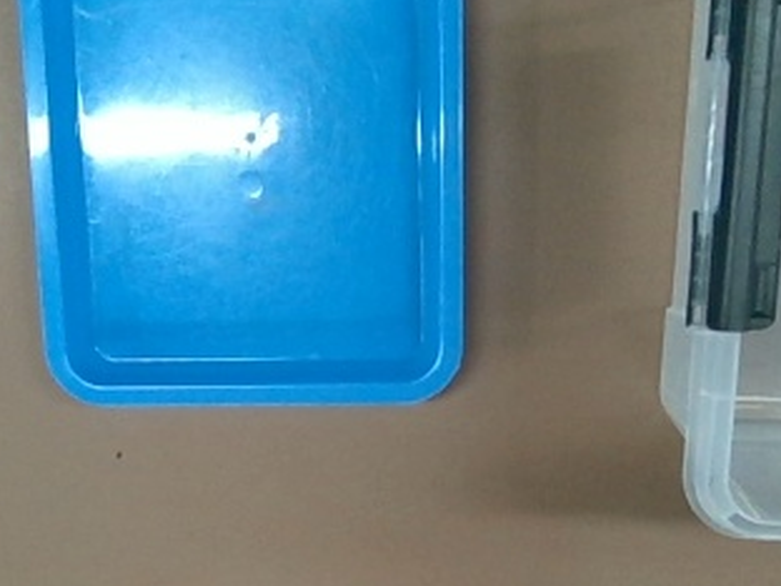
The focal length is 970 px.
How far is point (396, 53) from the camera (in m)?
0.596
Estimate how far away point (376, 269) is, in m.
0.622
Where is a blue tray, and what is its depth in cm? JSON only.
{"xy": [241, 3], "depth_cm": 59.4}
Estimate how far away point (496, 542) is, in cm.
65.3
